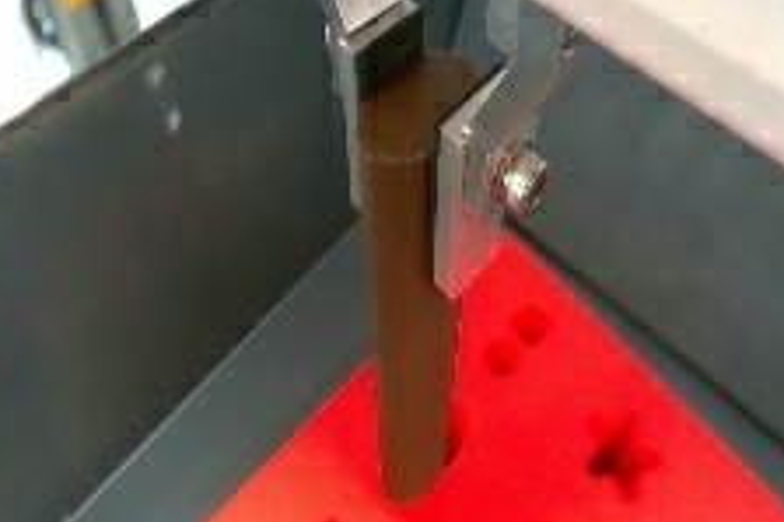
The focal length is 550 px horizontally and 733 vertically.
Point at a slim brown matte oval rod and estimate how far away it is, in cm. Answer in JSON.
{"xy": [414, 324], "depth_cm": 15.7}
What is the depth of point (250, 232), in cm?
34.2
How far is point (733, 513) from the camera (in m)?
0.26
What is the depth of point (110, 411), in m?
0.31
